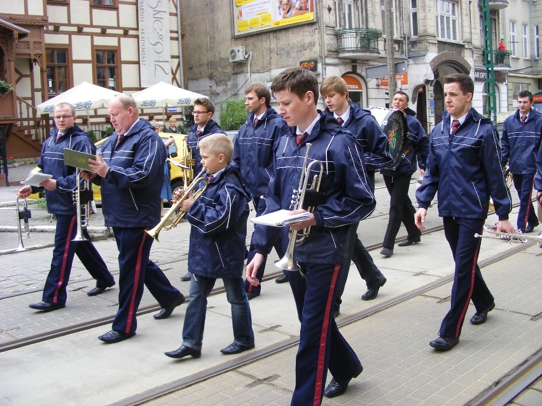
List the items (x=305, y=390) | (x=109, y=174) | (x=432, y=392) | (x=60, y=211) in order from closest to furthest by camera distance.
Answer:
(x=305, y=390)
(x=432, y=392)
(x=109, y=174)
(x=60, y=211)

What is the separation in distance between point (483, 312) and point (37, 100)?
21.5m

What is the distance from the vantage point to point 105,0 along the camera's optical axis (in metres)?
26.0

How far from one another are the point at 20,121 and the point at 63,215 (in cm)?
1856

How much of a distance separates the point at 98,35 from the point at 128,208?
22185 mm

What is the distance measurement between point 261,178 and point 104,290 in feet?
6.98

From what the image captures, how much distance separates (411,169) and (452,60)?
2577 cm

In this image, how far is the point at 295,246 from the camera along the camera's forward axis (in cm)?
370

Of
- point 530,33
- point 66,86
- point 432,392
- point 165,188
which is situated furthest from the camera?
point 530,33

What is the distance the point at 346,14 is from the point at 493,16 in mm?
15927

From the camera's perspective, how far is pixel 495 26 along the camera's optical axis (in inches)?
1544

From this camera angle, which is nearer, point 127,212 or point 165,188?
point 127,212

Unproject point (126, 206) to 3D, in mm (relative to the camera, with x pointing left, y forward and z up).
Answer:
(1196, 5320, -32)

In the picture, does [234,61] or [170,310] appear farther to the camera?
[234,61]

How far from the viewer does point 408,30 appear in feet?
102

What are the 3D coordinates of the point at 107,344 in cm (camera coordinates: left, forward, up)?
(137, 535, -118)

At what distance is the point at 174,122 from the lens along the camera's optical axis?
18266mm

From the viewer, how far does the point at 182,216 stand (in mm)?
4883

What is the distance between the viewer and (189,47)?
32.4m

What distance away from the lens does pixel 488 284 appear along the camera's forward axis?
677cm

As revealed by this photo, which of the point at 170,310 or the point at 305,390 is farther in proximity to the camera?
the point at 170,310

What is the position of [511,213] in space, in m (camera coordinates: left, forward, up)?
(-4.32, 11.51, -0.19)

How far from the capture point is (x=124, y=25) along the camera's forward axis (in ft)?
86.5
